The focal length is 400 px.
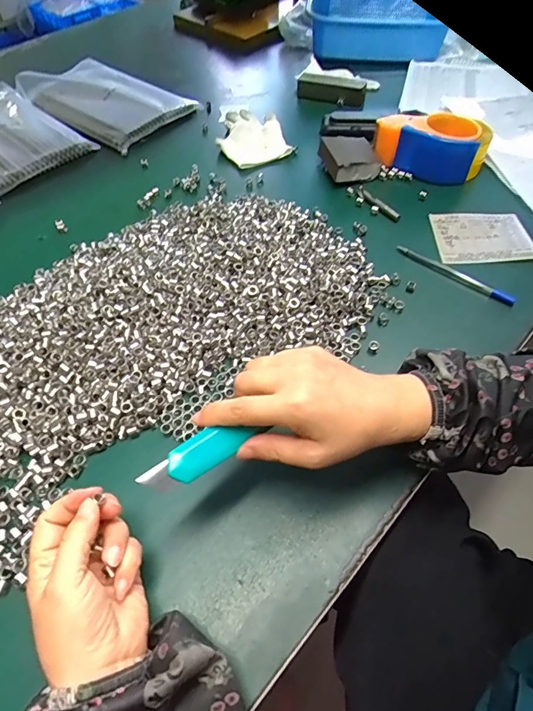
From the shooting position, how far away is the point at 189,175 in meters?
0.604

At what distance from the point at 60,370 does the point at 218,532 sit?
0.713ft

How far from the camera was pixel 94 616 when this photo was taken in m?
0.230

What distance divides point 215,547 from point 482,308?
1.227 feet

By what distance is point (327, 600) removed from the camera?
0.944 feet

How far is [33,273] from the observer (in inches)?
19.61

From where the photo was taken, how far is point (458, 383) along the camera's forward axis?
0.900ft

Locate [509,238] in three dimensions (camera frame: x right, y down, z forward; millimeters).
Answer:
(302, -146, 501)

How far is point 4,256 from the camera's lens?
53.5 centimetres

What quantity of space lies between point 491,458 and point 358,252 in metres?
0.282

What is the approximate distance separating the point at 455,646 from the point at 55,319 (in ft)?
1.488

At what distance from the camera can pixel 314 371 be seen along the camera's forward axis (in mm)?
268

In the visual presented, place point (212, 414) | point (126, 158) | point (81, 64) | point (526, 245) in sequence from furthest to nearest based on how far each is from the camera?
point (81, 64) > point (126, 158) > point (526, 245) > point (212, 414)

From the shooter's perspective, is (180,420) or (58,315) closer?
(180,420)

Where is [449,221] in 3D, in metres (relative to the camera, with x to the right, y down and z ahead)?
(0.237, -0.173, 0.521)

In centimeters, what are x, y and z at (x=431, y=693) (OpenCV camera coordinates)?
(12.3, 25.1, 30.0)

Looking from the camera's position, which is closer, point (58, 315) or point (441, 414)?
point (441, 414)

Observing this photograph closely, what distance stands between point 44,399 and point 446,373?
35.1 centimetres

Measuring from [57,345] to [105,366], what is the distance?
0.058m

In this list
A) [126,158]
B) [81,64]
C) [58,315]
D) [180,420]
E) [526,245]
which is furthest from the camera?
[81,64]

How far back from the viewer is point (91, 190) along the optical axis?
60.1 cm

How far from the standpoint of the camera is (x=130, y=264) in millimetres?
452

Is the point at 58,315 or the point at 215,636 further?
the point at 58,315
